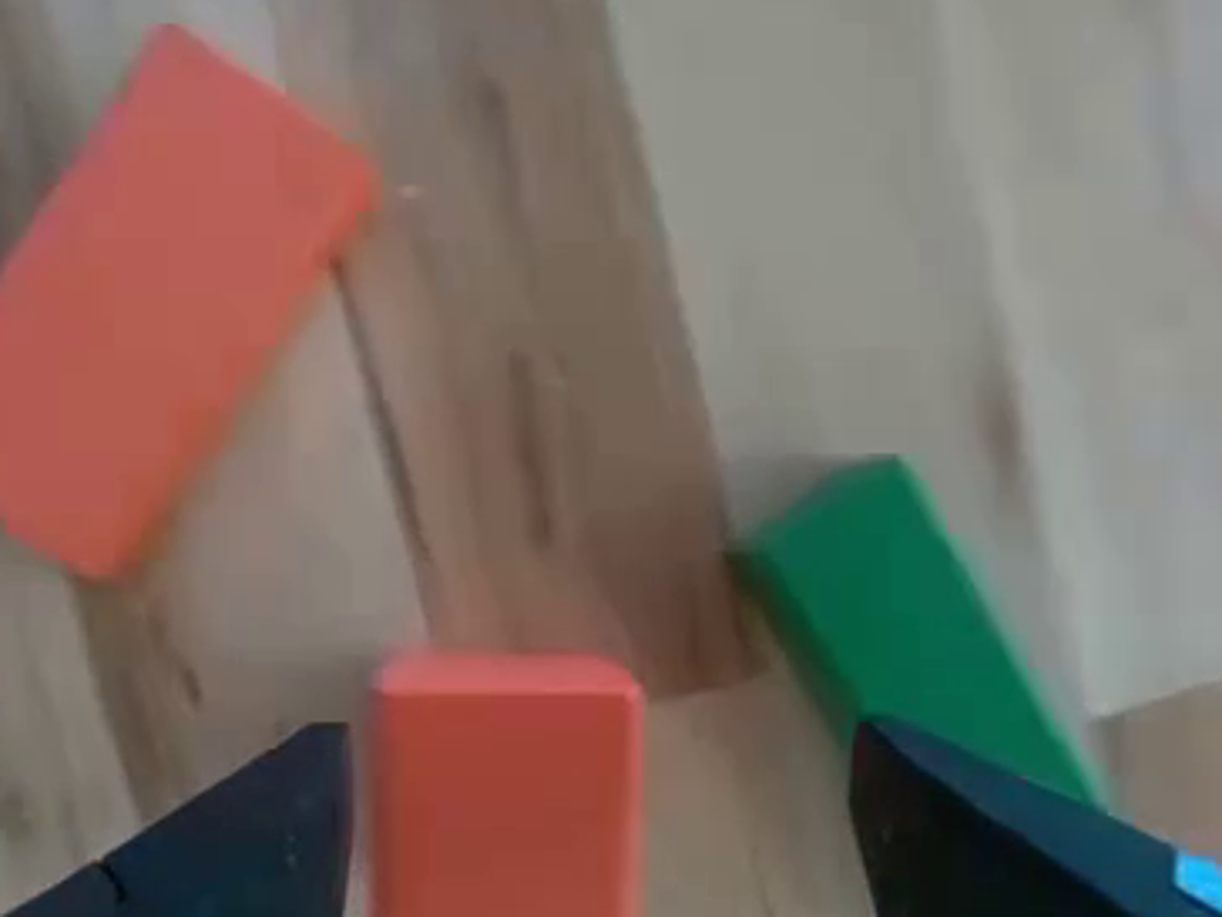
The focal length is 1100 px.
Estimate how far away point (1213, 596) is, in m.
0.160
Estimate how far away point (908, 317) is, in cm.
15.3
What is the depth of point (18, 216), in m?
0.142
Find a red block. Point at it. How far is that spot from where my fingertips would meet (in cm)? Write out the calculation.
Where the fingertips would meet: pixel (621, 762), depth ≈ 10.9 cm
Red block: pixel (501, 727), depth ≈ 12.3 cm
Forward = object depth - fingertip depth = 12.3 - 10.9 = 1.4 cm
Right of the fingertips ≈ -1.2 cm
Down from the fingertips ≈ -0.2 cm
Distance = √(forward² + right² + down²) = √(1.4² + (-1.2)² + (-0.2)²) = 1.9 cm
